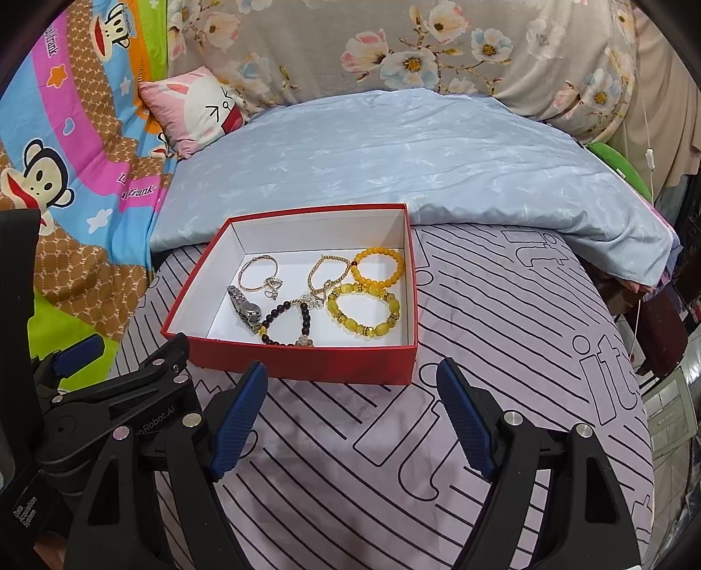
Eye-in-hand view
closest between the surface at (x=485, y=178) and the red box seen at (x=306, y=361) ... The red box seen at (x=306, y=361).
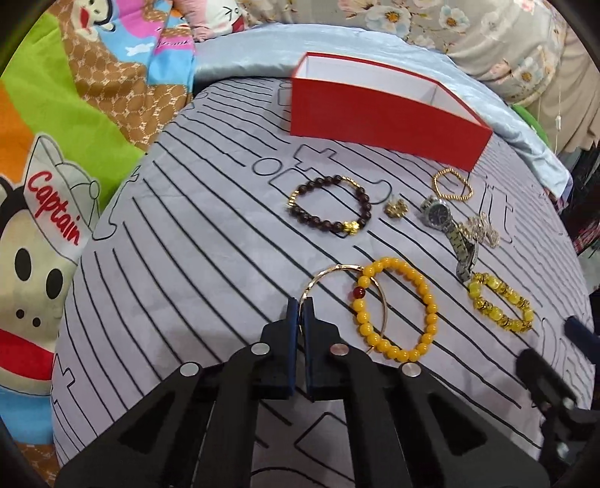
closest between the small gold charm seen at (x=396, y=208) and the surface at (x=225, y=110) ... The small gold charm seen at (x=396, y=208).
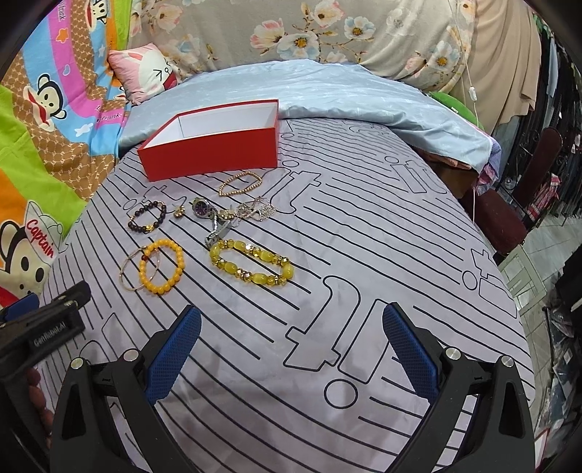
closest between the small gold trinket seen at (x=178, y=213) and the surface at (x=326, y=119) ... The small gold trinket seen at (x=178, y=213).
